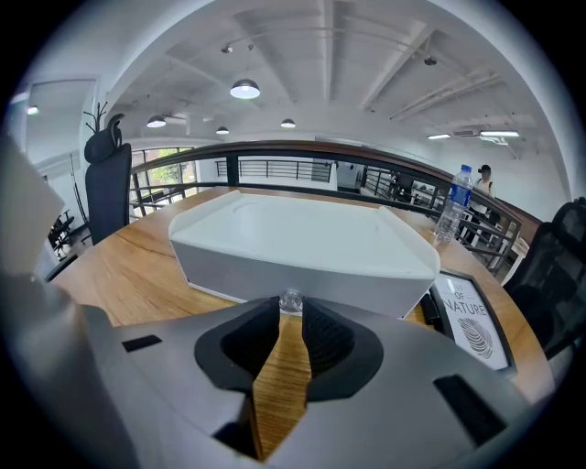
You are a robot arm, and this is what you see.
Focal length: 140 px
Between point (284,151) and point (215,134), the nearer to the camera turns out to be point (284,151).
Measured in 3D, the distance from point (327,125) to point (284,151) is 20.2 feet.
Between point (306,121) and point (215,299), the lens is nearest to point (215,299).
